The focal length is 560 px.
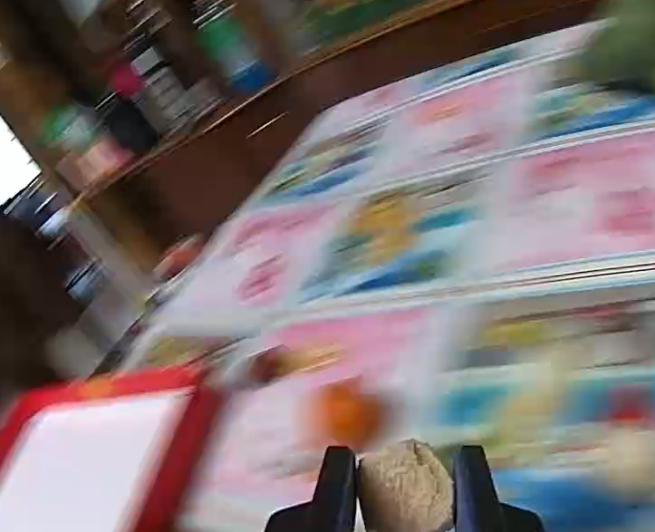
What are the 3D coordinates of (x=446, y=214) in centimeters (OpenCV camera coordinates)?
(8.1, -3.6, 38.0)

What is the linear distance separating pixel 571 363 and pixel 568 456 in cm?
4.7

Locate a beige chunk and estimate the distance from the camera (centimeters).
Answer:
[407,497], 10.5 centimeters

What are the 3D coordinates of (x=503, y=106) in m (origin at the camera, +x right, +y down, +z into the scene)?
(0.152, -0.145, 0.466)

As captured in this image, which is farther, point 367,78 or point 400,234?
point 367,78

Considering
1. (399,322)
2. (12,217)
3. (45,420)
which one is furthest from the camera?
(12,217)

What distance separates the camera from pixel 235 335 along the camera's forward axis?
413 mm

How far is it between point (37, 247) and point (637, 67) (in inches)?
156.27

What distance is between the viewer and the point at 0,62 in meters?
1.83

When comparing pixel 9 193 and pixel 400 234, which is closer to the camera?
pixel 400 234

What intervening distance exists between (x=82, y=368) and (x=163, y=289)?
129.2 centimetres

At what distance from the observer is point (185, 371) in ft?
1.12

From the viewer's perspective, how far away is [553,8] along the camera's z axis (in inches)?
42.22

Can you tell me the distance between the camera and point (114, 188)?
2.16 meters

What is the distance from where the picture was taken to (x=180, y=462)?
11.86 inches

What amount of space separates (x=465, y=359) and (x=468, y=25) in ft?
3.75

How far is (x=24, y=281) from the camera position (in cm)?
351.8

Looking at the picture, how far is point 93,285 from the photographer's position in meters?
3.92
